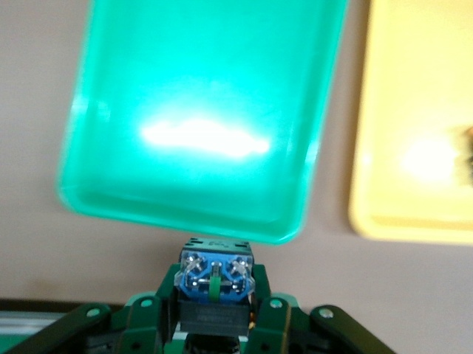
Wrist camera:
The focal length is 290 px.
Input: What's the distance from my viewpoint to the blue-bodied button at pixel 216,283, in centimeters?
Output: 13.2 cm
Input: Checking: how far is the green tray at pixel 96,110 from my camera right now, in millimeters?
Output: 294 mm
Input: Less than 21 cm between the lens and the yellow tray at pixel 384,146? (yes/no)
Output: No
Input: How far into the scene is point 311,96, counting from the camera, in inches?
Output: 12.5 in
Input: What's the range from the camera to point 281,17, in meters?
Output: 0.323 m
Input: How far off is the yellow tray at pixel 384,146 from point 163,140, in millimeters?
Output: 265 mm
